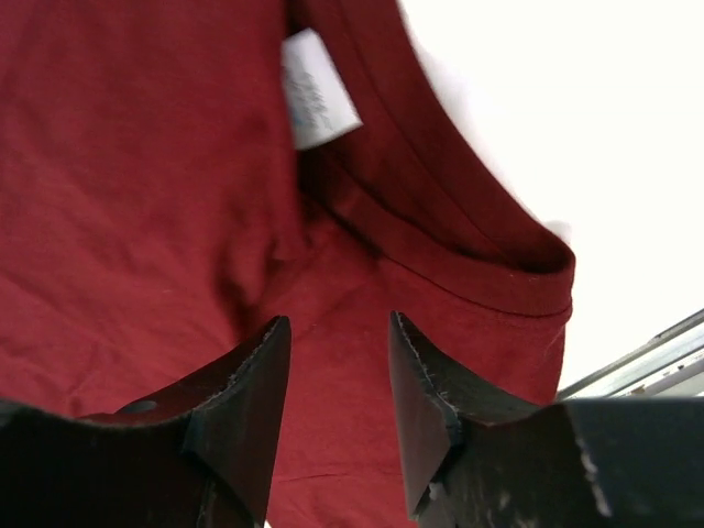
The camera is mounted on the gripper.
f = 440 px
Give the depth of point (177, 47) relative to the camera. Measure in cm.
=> Estimated at 13.7 centimetres.
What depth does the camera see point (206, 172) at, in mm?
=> 158 millimetres or so.
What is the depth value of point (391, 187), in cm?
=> Its depth is about 15.4 centimetres.
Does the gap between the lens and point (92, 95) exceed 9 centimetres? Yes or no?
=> yes
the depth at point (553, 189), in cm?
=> Point (553, 189) sits about 14.6 centimetres away.
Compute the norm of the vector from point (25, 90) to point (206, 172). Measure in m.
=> Approximately 0.068 metres.
